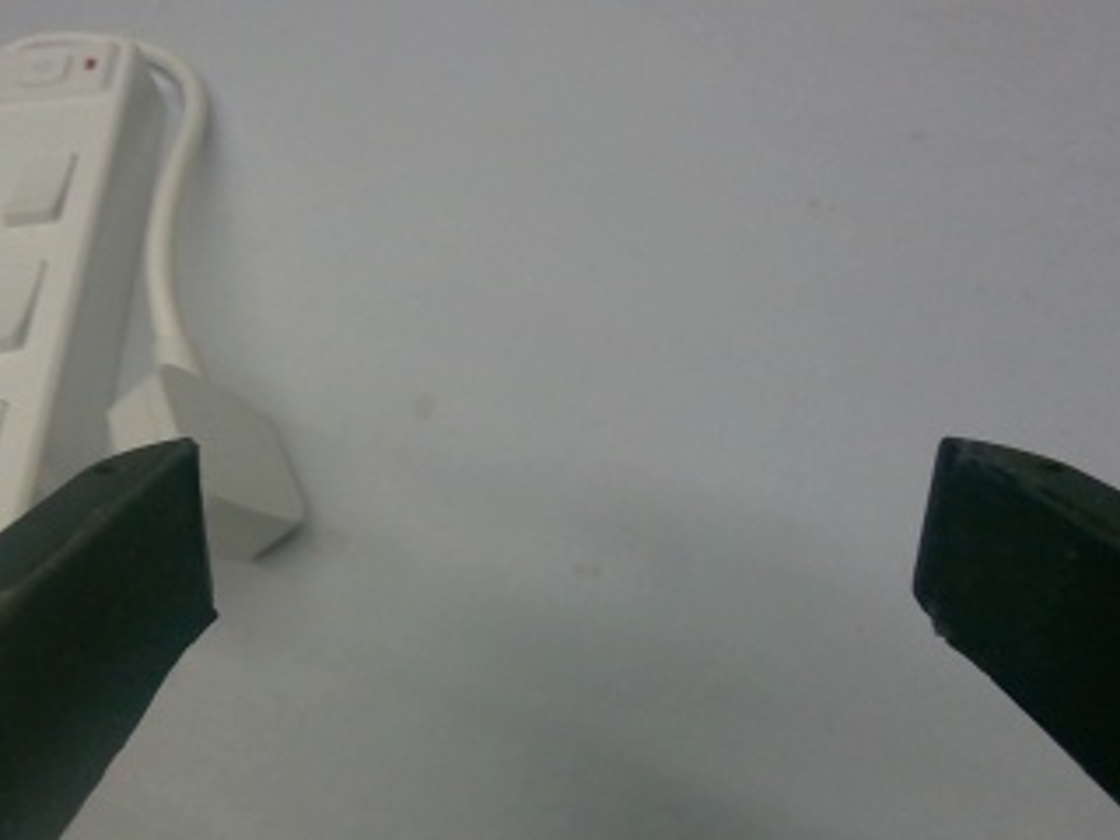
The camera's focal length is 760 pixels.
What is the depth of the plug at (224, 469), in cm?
15.6
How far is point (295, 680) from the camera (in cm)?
15.6
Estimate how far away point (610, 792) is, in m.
0.14
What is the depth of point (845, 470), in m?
0.18
